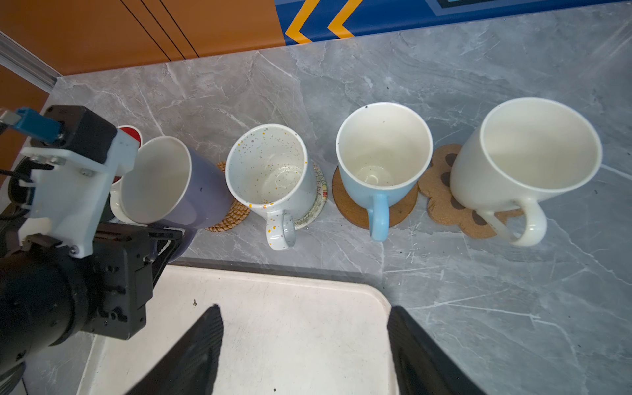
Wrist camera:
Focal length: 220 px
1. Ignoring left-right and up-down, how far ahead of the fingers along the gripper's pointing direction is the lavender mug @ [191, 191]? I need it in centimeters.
~13.9 centimeters
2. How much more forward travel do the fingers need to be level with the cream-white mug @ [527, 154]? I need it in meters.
~0.152 meters
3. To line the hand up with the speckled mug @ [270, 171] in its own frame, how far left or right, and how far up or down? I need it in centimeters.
left: 5.1 centimeters / down: 3.2 centimeters
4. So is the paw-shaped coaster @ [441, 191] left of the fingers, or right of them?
right
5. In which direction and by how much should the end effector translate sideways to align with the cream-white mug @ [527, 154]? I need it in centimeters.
right: 22.4 centimeters
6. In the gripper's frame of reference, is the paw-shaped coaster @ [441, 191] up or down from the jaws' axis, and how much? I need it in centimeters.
down: 3.9 centimeters
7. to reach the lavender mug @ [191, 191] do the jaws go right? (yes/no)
no
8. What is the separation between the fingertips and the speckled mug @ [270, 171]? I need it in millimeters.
~242 millimeters
